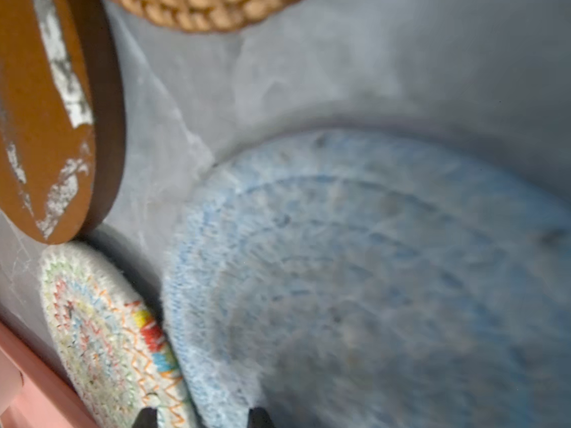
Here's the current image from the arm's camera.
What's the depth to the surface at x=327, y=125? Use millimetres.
I'd estimate 71 millimetres.
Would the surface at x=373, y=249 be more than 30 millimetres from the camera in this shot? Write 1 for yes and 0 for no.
1
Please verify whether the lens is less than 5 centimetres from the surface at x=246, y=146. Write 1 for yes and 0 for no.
0
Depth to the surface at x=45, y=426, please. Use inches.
Estimated at 9.0 inches.
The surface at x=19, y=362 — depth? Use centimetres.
Roughly 17.9 centimetres from the viewpoint.
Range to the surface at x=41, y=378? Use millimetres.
Maybe 173 millimetres.
